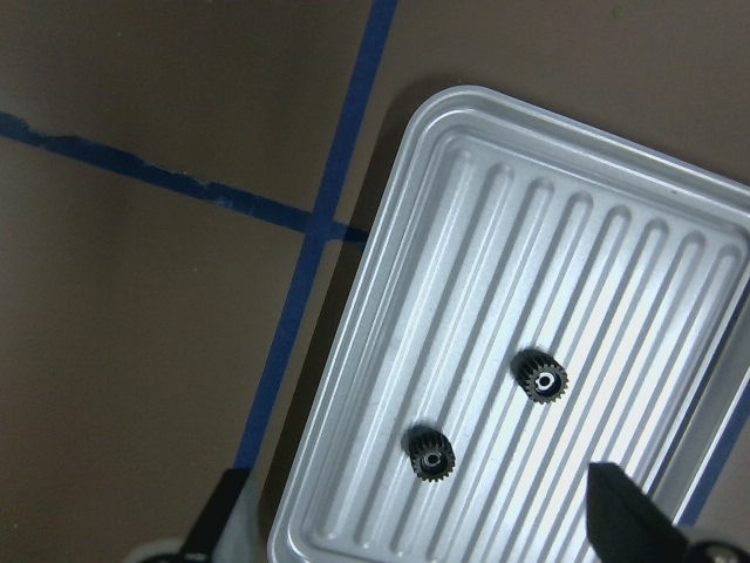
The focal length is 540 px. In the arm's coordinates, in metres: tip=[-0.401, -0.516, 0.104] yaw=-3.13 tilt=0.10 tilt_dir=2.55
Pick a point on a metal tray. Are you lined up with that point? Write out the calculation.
Metal tray: at (532, 229)
Going straight down, the gripper lands at: (386, 368)
Error right in the image ≈ 0.070 m
Error up in the image ≈ 0.065 m
Image right, in the arm's axes = (cos(yaw), sin(yaw)) = (cos(-3.13), sin(-3.13)) = (-1.000, -0.012)
Image up, in the arm's axes = (-sin(yaw), cos(yaw)) = (0.012, -1.000)
Move = error right × image right + error up × image up = 0.070 × (-1.000, -0.012) + 0.065 × (0.012, -1.000) = (-0.069, -0.066) m
Target = tip + move = (-0.401, -0.516) + (-0.069, -0.066) = (-0.470, -0.582) m
Length of the move = √((-0.069)² + (-0.066)²) = 0.095 m
Lined up (within 0.02 m)? 0.095 ≥ 0.02, so no
